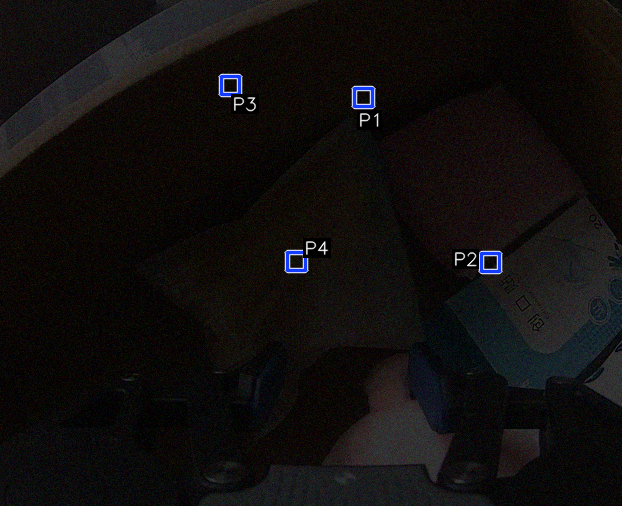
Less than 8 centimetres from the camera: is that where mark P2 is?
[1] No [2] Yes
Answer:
1
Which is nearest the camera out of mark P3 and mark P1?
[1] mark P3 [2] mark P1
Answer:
1
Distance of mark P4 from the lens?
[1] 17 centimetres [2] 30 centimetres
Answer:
1
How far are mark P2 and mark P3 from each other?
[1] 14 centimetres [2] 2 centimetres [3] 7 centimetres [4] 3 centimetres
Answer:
1
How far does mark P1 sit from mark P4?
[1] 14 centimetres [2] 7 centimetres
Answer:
2
